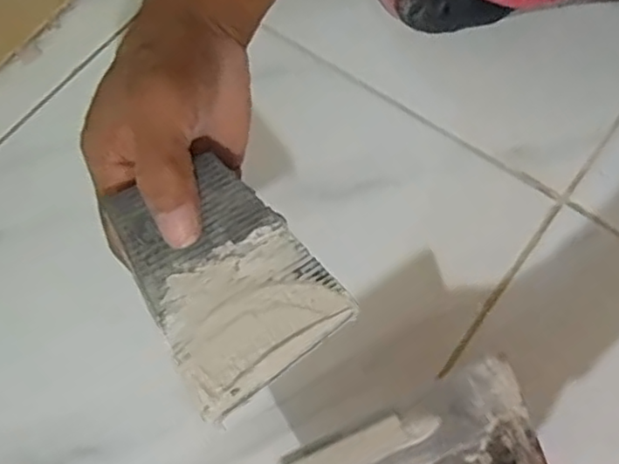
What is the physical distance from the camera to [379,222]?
50.1 cm

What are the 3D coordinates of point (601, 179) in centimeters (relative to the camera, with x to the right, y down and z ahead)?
(23.3, -4.2, 49.9)

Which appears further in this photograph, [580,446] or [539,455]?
[580,446]

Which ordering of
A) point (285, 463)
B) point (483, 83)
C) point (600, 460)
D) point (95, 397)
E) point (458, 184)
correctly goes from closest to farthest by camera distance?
point (285, 463), point (600, 460), point (95, 397), point (458, 184), point (483, 83)

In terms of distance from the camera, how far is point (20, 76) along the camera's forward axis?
0.587m

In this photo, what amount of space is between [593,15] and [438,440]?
439mm

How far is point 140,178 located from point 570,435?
0.329 meters

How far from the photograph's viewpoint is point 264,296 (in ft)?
0.963

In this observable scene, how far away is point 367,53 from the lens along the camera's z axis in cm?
61.1

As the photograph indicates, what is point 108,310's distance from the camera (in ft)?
1.603

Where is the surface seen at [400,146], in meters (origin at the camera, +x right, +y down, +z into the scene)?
(0.076, -0.071, 0.533)

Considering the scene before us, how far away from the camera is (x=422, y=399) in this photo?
0.358 m

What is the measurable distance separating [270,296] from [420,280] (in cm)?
21.0

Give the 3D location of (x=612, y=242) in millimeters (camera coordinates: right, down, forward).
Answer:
(229, 8, 469)

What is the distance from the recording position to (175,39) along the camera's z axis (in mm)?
300

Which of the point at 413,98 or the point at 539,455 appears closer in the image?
the point at 539,455

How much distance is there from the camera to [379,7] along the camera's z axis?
614 millimetres

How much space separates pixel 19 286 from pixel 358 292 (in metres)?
0.256

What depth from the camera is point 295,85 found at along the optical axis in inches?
21.63

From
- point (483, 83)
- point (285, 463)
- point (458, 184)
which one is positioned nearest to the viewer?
point (285, 463)

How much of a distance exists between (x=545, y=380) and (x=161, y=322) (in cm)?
28.6

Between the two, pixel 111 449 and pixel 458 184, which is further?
pixel 458 184

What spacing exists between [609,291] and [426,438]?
205mm
